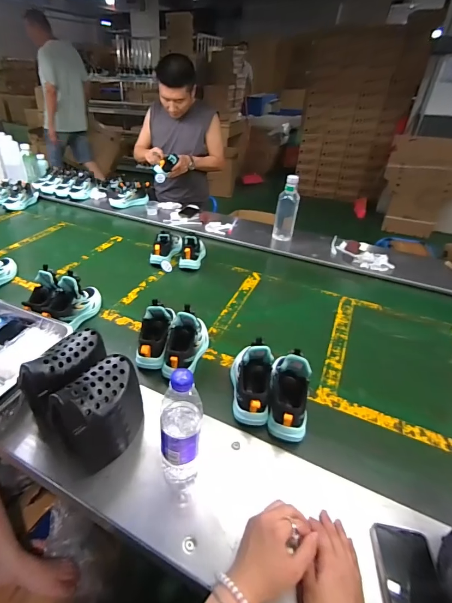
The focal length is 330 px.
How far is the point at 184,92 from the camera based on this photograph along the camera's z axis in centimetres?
150.8

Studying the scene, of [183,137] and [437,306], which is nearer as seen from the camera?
[437,306]

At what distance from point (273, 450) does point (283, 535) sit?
231mm

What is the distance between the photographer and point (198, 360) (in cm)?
82.6

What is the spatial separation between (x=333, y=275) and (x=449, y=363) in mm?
512

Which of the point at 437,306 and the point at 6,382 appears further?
the point at 437,306

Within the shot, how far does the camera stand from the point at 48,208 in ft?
5.508

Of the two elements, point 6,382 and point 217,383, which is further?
point 217,383

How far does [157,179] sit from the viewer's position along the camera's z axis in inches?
61.66

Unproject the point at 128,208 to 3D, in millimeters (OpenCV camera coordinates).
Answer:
(-473, -457, 1527)

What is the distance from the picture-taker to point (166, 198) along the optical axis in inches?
72.69

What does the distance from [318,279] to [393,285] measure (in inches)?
10.12

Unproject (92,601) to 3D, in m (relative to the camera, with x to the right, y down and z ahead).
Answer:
(-0.325, 0.710, 0.801)

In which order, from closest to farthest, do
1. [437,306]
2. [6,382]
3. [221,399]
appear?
[6,382] → [221,399] → [437,306]

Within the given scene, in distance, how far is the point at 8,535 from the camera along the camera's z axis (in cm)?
67.2

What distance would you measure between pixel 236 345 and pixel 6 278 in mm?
764

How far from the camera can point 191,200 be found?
187.8 cm

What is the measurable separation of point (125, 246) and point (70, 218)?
0.574m

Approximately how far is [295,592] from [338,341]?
1.904ft

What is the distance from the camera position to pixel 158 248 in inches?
44.07

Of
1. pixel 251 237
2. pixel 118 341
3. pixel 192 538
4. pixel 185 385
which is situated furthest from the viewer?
pixel 251 237

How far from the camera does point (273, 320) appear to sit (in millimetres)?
987

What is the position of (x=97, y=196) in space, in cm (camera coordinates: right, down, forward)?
(-67.8, -56.4, 164.4)
